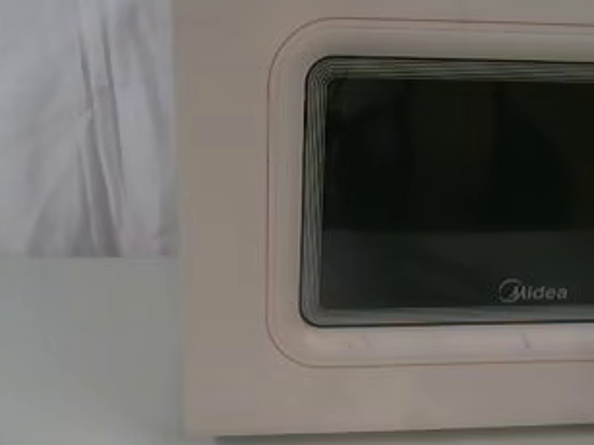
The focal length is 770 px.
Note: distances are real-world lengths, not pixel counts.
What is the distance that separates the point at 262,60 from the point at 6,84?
41.4 cm

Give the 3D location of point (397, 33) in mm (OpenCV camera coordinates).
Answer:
(41, -77, 315)

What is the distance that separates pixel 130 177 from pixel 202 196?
0.371 meters

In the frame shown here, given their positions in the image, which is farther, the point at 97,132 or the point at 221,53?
the point at 97,132

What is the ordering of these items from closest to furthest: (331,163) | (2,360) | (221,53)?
1. (221,53)
2. (331,163)
3. (2,360)

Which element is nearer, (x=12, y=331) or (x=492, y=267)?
(x=492, y=267)

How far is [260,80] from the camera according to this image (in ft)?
1.038

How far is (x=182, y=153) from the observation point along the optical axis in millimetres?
324

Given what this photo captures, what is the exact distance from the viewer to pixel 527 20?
31.7cm

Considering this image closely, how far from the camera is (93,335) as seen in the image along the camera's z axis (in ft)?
1.680

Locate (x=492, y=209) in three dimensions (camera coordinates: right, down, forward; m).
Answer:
(0.090, -0.006, 0.352)

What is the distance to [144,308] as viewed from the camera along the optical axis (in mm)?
549

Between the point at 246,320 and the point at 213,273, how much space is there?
2.8 cm

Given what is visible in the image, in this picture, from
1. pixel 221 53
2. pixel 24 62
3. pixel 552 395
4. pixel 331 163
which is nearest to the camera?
pixel 221 53

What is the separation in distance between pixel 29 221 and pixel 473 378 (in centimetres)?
46.0

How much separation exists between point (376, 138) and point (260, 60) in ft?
0.199

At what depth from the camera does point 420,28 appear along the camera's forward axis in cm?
31.5

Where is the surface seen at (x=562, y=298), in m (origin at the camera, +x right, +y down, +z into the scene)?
(0.131, 0.038, 0.372)

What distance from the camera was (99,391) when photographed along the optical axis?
0.448 metres

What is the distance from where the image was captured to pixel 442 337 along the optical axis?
369mm

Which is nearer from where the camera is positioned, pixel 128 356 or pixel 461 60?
pixel 461 60

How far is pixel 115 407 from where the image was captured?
0.433 metres

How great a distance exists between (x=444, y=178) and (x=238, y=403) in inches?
5.70
